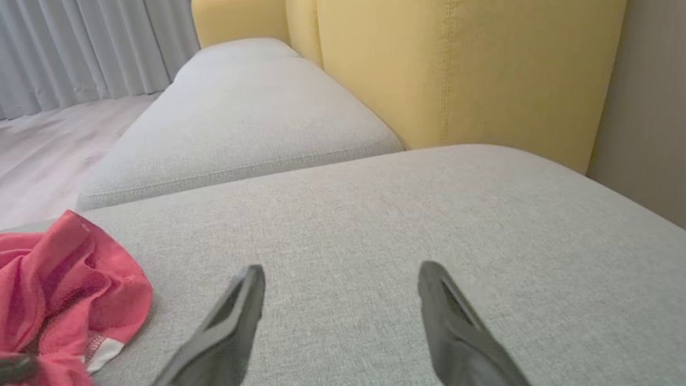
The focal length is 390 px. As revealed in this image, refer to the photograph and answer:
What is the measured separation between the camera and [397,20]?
2.310 feet

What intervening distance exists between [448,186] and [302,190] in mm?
147

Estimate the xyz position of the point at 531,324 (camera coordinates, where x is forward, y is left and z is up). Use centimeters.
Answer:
(21.6, -11.0, -7.6)

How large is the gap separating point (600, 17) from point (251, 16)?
8.164 feet

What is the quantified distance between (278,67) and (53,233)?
1.15 meters

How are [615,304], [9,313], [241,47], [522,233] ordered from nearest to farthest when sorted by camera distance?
[9,313], [615,304], [522,233], [241,47]

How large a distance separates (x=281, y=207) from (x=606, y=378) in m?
0.28

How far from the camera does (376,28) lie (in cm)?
82.3

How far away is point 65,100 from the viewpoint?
3469 mm

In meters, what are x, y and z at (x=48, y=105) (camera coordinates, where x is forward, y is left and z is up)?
(3.446, 2.620, 0.779)

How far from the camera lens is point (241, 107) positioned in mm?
843

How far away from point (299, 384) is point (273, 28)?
2.85 metres

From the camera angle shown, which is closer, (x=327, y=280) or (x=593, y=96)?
(x=327, y=280)

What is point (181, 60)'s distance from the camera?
353.9 centimetres

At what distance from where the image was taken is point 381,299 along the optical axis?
24.2 centimetres

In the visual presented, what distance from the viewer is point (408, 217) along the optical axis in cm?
33.1

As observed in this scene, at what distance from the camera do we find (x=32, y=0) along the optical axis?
10.346 ft

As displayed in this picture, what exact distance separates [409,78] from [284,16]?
230.6cm

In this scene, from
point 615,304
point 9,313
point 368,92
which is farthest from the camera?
point 368,92

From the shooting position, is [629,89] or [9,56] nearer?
[629,89]

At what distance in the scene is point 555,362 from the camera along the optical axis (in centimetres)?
19.3

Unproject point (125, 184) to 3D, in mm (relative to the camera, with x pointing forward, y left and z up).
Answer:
(600, 340, 13)

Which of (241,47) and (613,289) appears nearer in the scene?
(613,289)
